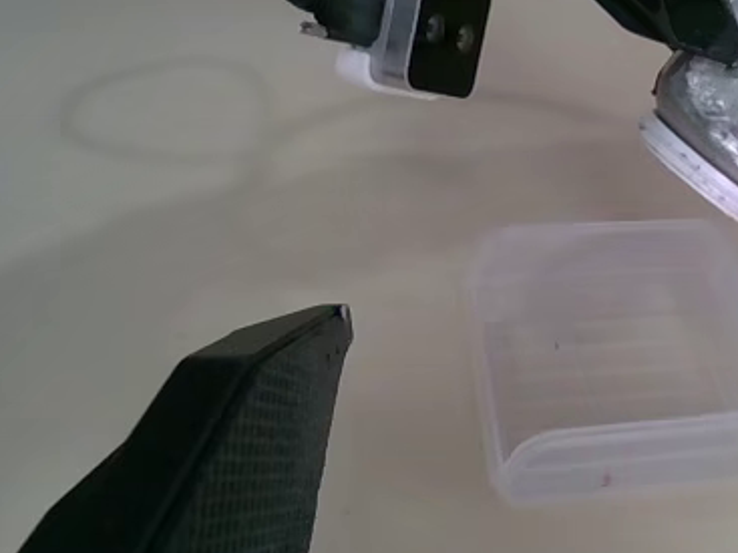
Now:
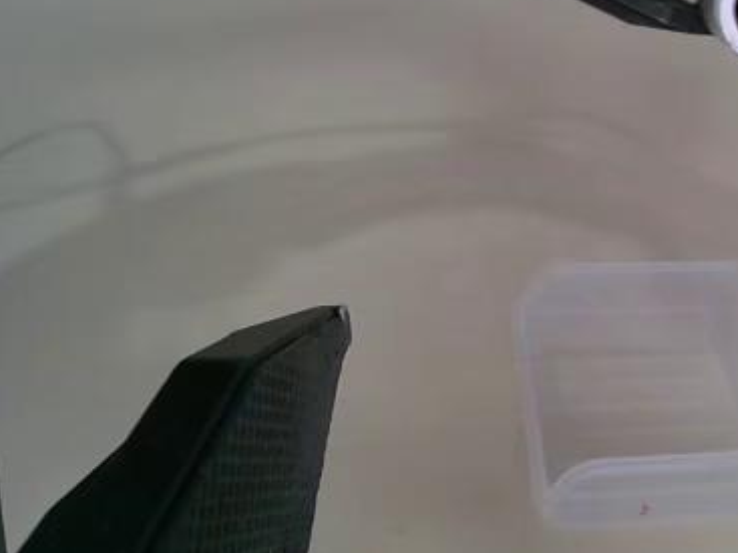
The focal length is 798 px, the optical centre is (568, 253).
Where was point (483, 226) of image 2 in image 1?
[431, 189]
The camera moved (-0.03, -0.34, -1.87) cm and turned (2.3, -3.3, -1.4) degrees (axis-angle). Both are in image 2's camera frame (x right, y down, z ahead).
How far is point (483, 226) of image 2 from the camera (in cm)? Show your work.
Match in image 1: (431, 189)
Lens distortion: small
Without the rotation = (431, 189) rotated by (-2.3, 3.3, 1.4) degrees = (479, 219)
Parallax in y = 219 − 226 = -7 px, too small to triangulate
Estimated depth ≈ 43.0 cm
